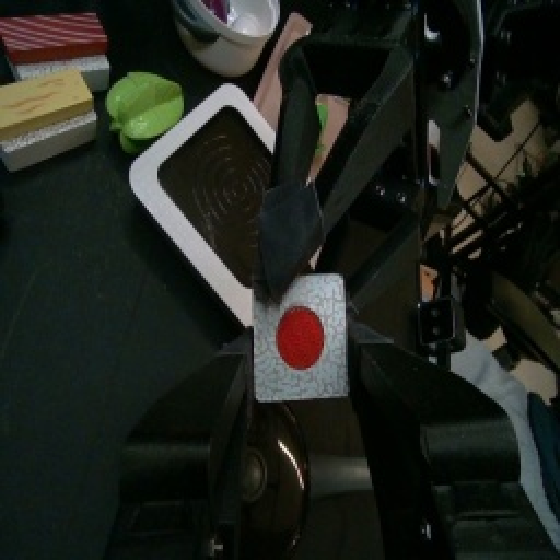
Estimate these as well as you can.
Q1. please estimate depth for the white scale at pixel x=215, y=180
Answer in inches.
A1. Looks like 12.0 in.

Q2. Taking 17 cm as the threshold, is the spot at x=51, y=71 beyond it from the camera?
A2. yes

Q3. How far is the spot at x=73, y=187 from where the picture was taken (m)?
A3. I'd estimate 0.275 m.

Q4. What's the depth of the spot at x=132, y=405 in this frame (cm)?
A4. Roughly 25.1 cm.

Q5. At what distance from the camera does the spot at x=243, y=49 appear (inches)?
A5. That's 13.9 in.

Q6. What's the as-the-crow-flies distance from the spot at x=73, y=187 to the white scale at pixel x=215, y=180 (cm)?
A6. Estimated: 11.4 cm.

